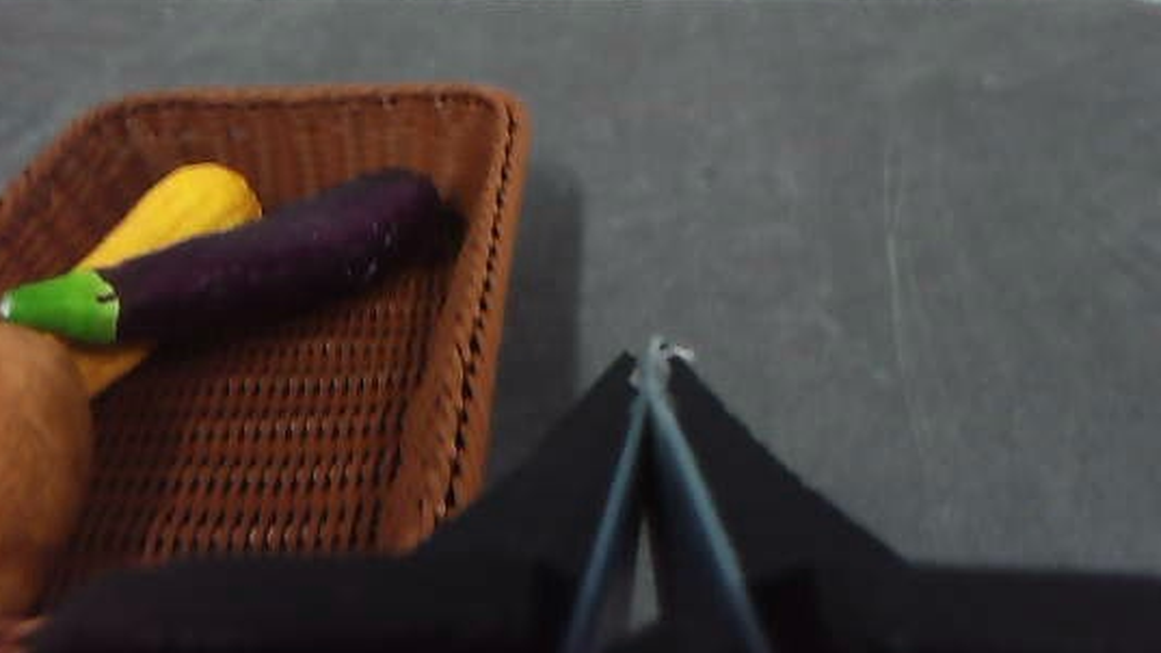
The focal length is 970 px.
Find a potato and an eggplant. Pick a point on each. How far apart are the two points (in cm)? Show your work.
Potato: at (5, 459), depth ≈ 24.9 cm
Eggplant: at (256, 260), depth ≈ 33.9 cm
Difference across the image ≈ 5.1 cm
Depth difference = 33.9 - 24.9 = 9.0 cm
Total distance = √(difference across the image² + depth difference²) = √(5.1² + 9.0²) = 10.3 cm
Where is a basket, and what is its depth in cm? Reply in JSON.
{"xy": [481, 297], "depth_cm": 31.1}
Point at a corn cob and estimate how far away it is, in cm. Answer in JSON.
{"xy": [169, 221], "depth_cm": 35.7}
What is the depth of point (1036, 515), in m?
0.323
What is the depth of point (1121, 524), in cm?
32.1
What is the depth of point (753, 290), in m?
0.423
